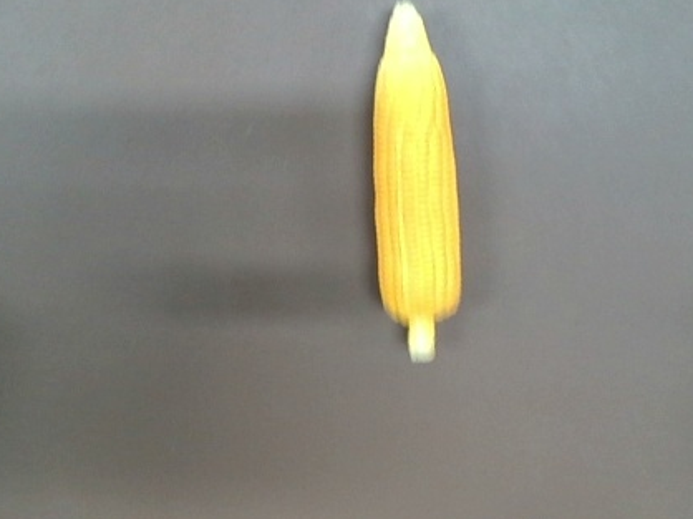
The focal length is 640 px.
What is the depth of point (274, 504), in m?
0.488
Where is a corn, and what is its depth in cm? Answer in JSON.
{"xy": [418, 213], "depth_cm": 36.3}
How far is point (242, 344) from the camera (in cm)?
44.7
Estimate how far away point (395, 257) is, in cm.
37.5
